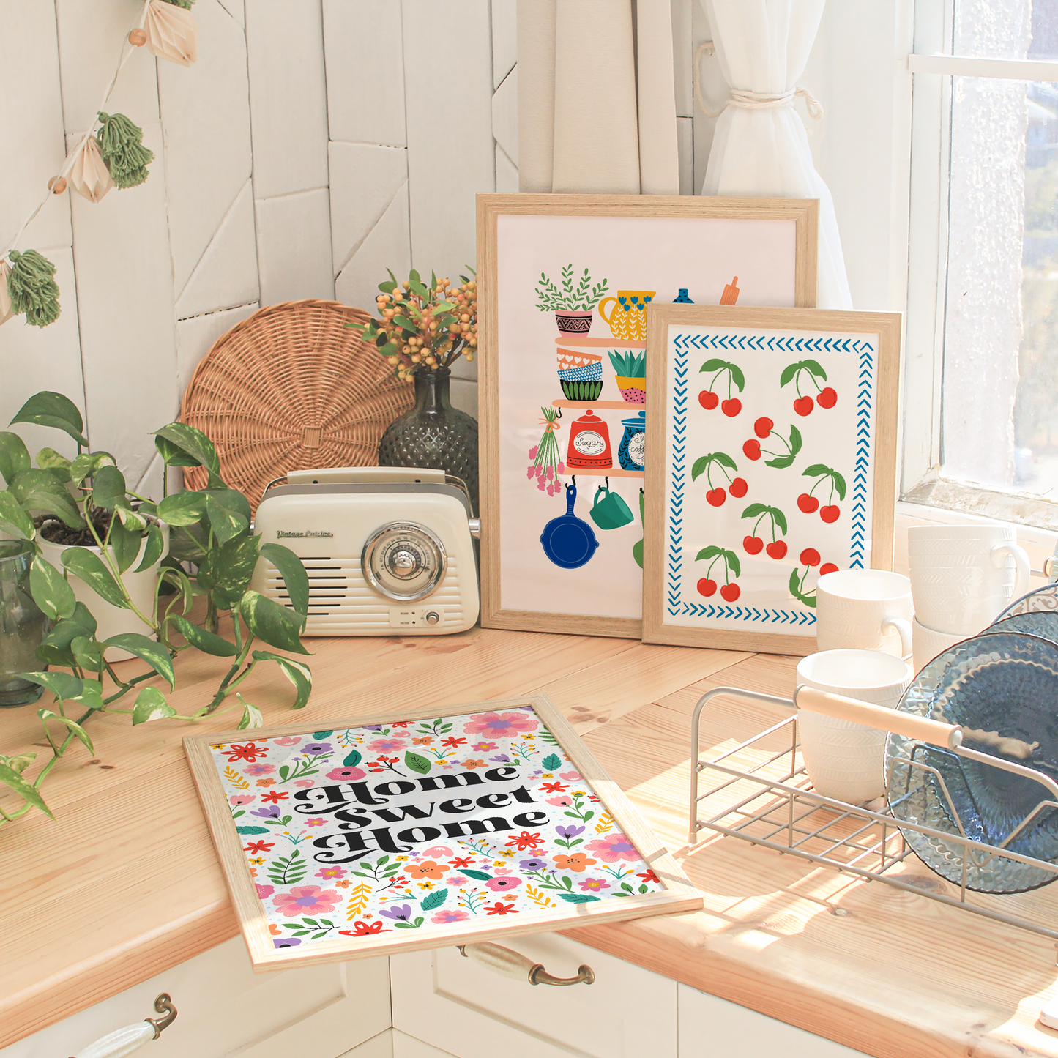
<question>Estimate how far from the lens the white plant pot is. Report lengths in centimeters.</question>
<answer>171 cm</answer>
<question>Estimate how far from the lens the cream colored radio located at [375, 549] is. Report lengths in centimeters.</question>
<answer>179 cm</answer>
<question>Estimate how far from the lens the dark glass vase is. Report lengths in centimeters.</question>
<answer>194 cm</answer>
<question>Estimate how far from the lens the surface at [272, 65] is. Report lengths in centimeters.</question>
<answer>197 cm</answer>
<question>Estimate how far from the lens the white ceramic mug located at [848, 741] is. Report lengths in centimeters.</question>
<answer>143 cm</answer>
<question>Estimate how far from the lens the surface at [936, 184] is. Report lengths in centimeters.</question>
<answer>188 cm</answer>
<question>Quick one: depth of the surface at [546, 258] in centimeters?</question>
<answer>178 cm</answer>
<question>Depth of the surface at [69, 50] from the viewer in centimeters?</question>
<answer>176 cm</answer>
